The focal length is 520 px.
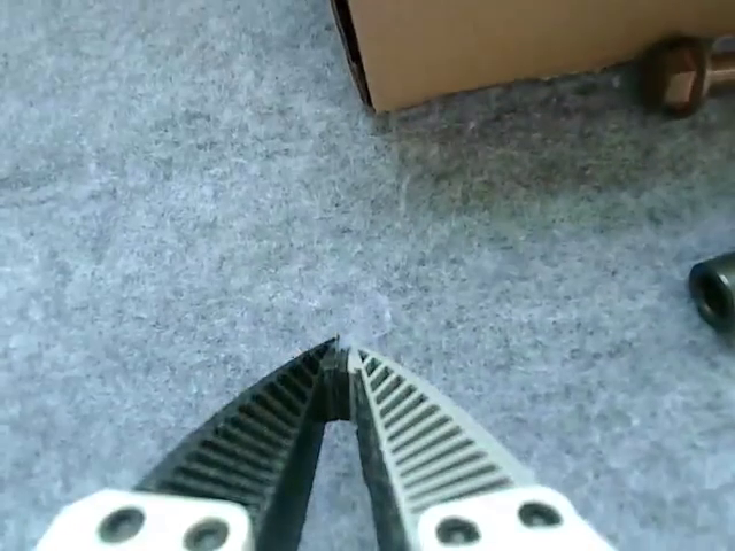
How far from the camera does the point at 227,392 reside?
14.1 centimetres

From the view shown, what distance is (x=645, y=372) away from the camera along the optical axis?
127 mm

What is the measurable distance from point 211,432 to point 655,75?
0.14 metres

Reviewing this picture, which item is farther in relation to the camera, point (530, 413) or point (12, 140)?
point (12, 140)

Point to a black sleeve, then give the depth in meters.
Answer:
(714,293), 0.121 meters

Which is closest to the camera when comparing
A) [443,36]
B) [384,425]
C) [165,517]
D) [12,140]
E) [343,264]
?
[165,517]

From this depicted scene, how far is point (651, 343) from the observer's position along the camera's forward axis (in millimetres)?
128

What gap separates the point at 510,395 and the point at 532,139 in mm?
70

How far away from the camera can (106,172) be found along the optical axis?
0.16 m

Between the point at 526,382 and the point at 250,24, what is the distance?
137 mm

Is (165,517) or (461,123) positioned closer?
(165,517)

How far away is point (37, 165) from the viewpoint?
0.550 ft

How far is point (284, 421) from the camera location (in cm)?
10.0

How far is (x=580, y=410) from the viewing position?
0.13 metres

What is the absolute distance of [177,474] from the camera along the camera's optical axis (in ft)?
0.27

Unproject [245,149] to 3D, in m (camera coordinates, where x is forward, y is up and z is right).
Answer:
(0.157, 0.038, -0.037)

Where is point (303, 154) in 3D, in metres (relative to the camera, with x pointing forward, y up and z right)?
(0.154, 0.036, -0.019)

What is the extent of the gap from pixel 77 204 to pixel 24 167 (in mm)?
26
